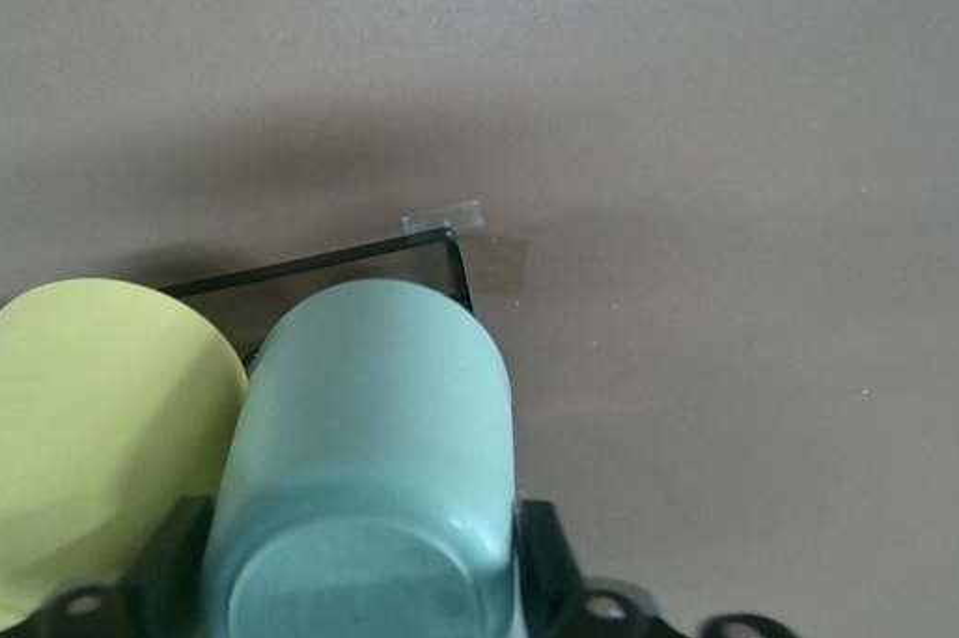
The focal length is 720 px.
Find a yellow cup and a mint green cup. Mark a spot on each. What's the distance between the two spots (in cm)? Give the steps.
Yellow cup: pixel (62, 437), depth ≈ 15.0 cm
Mint green cup: pixel (361, 456), depth ≈ 13.1 cm
Difference in the image plane ≈ 6.4 cm
Depth difference = 15.0 - 13.1 = 1.9 cm
Distance = √(difference in the image plane² + depth difference²) = √(6.4² + 1.9²) = 6.7 cm
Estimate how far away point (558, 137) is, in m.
0.27
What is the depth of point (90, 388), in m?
0.16
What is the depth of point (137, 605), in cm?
11.7
